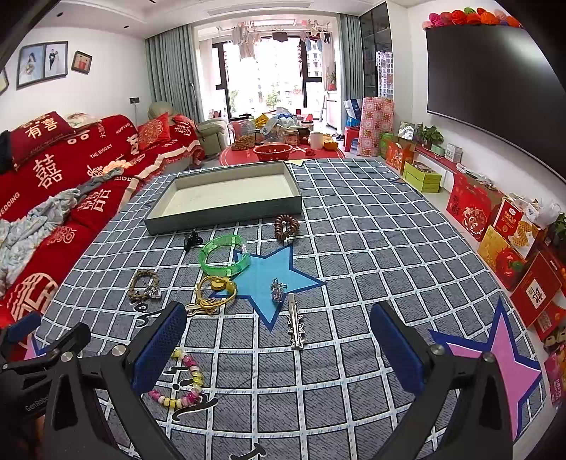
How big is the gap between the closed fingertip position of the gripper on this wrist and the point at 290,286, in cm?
13.0

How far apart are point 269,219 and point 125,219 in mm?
364

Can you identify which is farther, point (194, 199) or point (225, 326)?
point (194, 199)

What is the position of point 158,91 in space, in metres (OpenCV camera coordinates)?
(-1.924, -2.445, 2.498)

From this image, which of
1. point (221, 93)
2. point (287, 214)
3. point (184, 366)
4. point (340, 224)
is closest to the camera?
point (184, 366)

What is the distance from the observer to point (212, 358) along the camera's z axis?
0.19m

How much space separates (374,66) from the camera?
2141mm

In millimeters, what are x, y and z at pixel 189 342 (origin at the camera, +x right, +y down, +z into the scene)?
(-93, 106, 201)

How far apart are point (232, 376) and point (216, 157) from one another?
9.483 ft

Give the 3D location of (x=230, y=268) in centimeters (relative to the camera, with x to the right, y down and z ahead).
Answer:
(-6.0, 3.3, 27.3)

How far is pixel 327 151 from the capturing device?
1.12 m

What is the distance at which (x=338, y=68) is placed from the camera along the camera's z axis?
2613 millimetres

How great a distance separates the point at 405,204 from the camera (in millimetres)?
392

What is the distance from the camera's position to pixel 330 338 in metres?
0.20

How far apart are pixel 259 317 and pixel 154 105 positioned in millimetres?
3040

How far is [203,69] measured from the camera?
280.2 cm

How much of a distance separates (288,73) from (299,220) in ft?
16.05

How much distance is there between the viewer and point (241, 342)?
0.20 m

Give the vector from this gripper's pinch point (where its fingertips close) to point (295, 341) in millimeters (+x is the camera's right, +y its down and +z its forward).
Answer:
(17, 60, 66)

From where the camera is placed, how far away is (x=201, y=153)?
233.1cm

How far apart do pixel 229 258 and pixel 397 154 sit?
2.40m

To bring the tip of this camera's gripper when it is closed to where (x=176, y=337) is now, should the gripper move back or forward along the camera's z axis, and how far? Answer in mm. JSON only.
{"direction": "back", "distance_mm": 43}

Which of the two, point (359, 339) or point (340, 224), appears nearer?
point (359, 339)

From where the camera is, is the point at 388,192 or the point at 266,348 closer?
the point at 266,348

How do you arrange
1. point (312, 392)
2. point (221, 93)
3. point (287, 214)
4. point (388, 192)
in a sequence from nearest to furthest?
point (312, 392) < point (287, 214) < point (388, 192) < point (221, 93)

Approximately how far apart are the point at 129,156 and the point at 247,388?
2277mm

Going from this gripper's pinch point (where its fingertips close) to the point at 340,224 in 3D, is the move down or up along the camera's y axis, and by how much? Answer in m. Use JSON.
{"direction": "up", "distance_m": 0.067}
